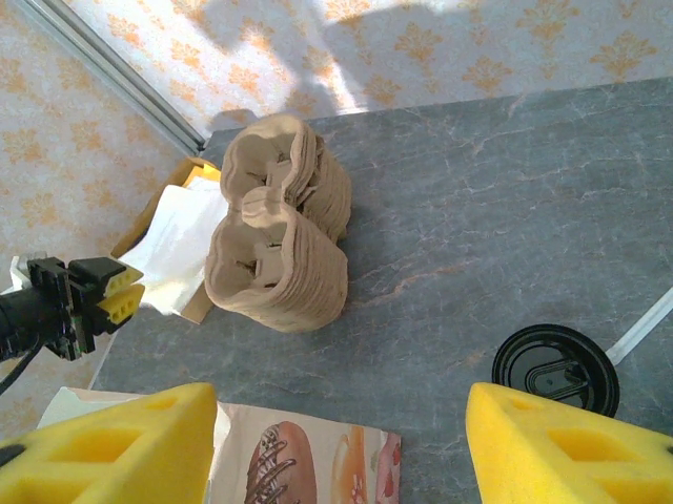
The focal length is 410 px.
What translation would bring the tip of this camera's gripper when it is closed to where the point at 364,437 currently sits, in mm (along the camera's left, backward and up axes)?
(-18, -221, -110)

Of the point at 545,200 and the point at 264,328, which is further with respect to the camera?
the point at 264,328

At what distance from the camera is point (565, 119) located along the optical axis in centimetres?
47.7

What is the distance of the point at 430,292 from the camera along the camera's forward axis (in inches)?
17.75

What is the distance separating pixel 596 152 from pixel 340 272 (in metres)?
0.307

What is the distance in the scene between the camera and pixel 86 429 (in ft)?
0.229

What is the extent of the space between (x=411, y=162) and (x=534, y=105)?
16.3 centimetres

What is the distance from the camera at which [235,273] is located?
417mm

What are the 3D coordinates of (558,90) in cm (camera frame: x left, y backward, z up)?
(-26.7, -49.9, 19.3)

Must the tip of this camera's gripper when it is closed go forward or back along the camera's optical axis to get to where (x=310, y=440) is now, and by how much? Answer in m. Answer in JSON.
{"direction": "forward", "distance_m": 0.148}

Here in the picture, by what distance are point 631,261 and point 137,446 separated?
43.6 cm

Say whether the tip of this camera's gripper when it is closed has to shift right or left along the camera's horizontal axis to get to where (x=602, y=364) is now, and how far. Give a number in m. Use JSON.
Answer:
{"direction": "right", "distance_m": 0.201}

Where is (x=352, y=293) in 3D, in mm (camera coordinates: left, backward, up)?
(-14, -493, -54)

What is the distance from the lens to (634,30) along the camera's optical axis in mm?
417

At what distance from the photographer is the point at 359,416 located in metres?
0.423

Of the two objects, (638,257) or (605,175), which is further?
(605,175)

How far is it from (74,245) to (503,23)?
0.688 m

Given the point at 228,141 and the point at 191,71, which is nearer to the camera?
the point at 191,71

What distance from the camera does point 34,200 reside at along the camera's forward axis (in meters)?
0.606

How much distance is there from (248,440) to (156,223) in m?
0.545

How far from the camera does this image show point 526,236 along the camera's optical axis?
0.433 m

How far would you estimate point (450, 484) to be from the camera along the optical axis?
36.0 centimetres

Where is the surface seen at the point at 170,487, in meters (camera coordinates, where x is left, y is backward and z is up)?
(0.029, -0.070, -0.041)

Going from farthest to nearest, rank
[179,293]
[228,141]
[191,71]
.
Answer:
1. [228,141]
2. [191,71]
3. [179,293]

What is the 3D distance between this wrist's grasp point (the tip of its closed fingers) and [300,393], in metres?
0.394

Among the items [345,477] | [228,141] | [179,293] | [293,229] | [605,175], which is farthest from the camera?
[228,141]

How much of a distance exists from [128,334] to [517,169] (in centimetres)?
60.1
